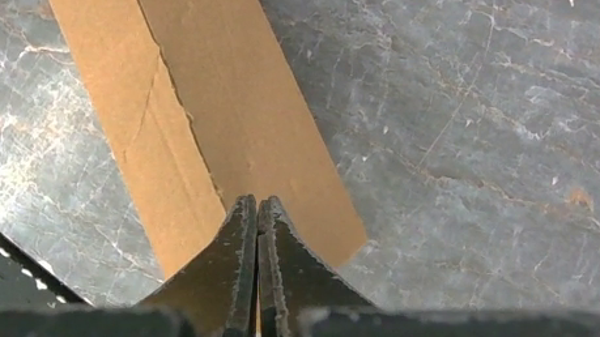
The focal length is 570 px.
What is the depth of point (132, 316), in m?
0.034
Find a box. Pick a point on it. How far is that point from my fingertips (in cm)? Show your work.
Where the fingertips would meet: pixel (257, 206), depth ≈ 15.0 cm
Box: pixel (218, 94), depth ≈ 19.0 cm
Forward = object depth − fingertip depth = 19.0 − 15.0 = 4.0 cm
Right of the fingertips ≈ -1.4 cm
Down from the fingertips ≈ -3.3 cm
Total distance = √(forward² + right² + down²) = √(4.0² + (-1.4)² + (-3.3)²) = 5.4 cm
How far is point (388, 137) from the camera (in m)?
0.385
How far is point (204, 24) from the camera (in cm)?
19.3
